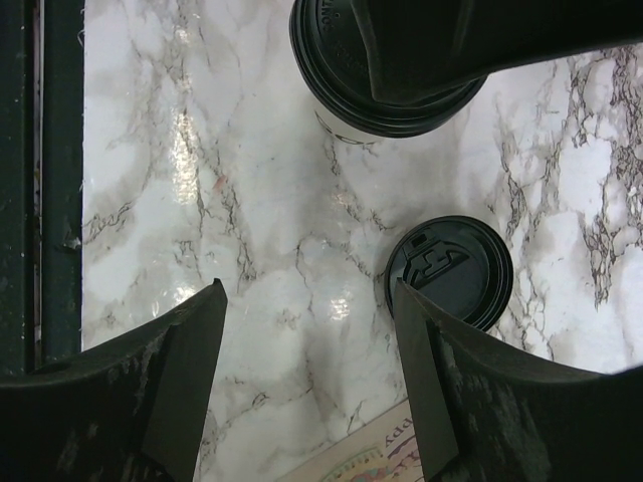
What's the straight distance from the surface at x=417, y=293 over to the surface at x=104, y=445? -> 9.4 cm
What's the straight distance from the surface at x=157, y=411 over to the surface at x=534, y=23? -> 12.0 cm
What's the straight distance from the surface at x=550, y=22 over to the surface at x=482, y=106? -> 21.7 cm
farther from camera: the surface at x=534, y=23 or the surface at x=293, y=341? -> the surface at x=293, y=341
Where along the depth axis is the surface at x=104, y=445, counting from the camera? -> 6.8 cm
